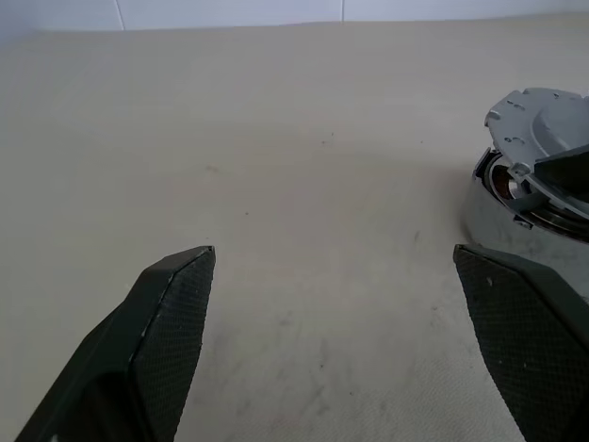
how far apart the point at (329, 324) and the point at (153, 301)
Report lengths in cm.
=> approx 8.8 centimeters
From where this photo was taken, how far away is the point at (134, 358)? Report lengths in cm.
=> Looks like 5.9 centimeters.
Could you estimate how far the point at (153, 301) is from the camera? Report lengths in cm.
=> Roughly 6.9 centimeters.
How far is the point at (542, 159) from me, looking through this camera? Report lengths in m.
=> Roughly 0.144 meters.
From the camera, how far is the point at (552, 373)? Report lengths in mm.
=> That's 64 millimeters.
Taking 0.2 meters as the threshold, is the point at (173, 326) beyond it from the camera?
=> Nope.
